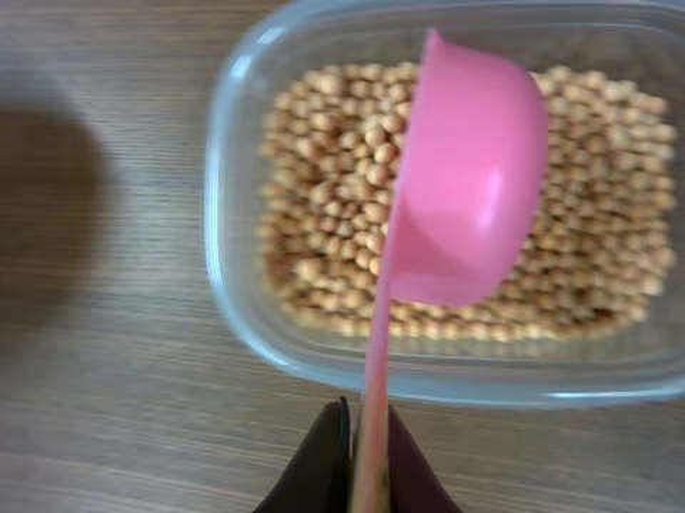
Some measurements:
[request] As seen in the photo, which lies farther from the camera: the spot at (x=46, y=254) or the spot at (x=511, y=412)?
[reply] the spot at (x=46, y=254)
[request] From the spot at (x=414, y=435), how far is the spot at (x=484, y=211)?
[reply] 12.9 cm
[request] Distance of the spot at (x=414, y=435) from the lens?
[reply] 20.0 cm
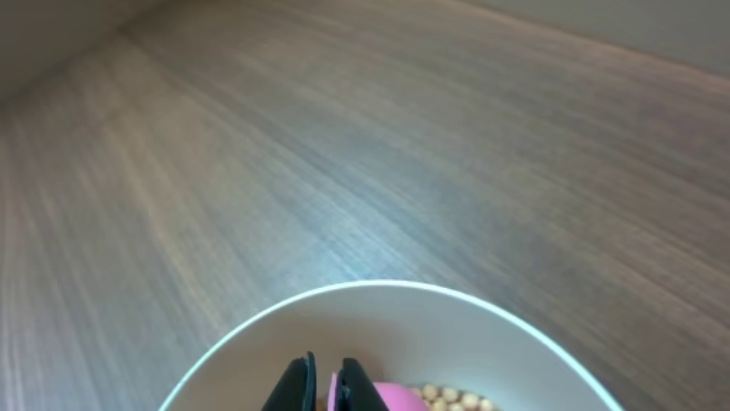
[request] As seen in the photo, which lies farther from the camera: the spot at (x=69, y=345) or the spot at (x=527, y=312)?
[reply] the spot at (x=69, y=345)
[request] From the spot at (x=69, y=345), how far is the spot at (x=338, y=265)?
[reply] 21.6 cm
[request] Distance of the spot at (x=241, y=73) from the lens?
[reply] 51.3 cm
